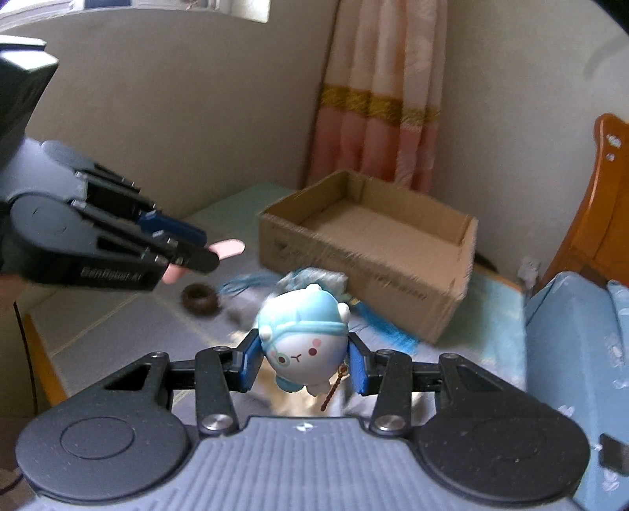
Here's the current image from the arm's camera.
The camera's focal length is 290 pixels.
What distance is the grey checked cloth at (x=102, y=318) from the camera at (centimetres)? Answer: It's about 28.5 cm away.
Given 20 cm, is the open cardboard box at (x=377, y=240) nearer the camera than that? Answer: No
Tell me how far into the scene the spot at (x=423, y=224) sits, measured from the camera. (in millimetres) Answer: Close to 483 mm.
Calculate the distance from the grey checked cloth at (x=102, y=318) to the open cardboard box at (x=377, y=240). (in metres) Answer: It comes to 0.403 m.
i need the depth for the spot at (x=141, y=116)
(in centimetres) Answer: I'd estimate 33.2 cm.
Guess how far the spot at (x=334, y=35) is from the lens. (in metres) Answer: Estimated at 0.613 m.
